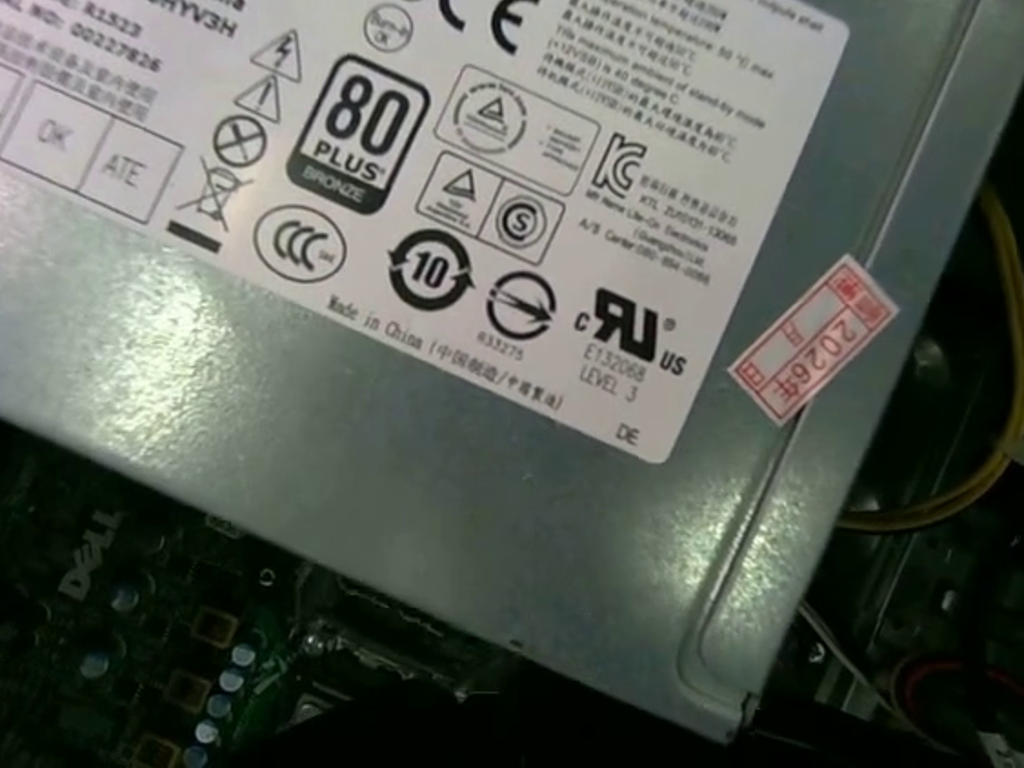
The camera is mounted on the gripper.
To get to the white label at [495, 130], must the sticker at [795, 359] move right or left in the picture?
Answer:
left
Image-space vertical direction needed to move the sticker onto the white label: up or down?
Answer:
up
